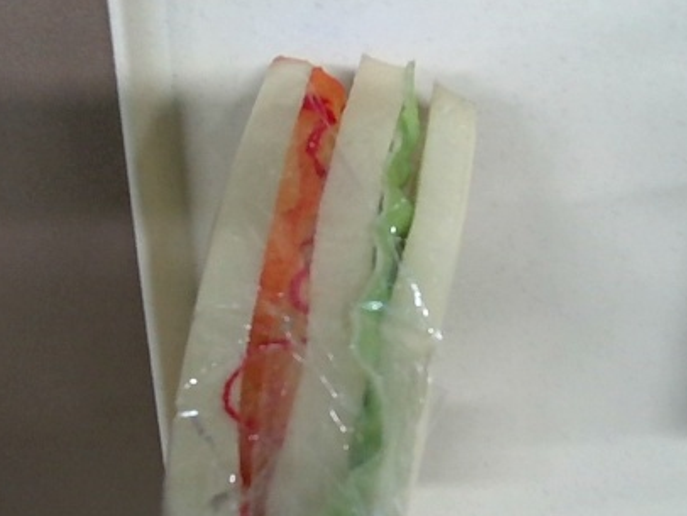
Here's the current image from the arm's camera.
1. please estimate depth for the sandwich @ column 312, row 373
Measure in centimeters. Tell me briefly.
In this image, the depth of the sandwich @ column 312, row 373 is roughly 11.3 cm.
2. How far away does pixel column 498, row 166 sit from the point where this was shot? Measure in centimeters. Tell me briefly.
Measured from the camera, pixel column 498, row 166 is 18.0 cm away.
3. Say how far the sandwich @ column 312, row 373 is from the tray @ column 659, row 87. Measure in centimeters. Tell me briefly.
Straight-line distance, the sandwich @ column 312, row 373 to the tray @ column 659, row 87: 12.6 cm.
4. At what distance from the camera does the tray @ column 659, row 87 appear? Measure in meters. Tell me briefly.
The tray @ column 659, row 87 appears at a camera distance of 0.172 m.
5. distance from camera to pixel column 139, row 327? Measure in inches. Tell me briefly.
The estimated depth of pixel column 139, row 327 from the camera is 7.8 in.
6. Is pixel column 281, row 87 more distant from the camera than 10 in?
nope
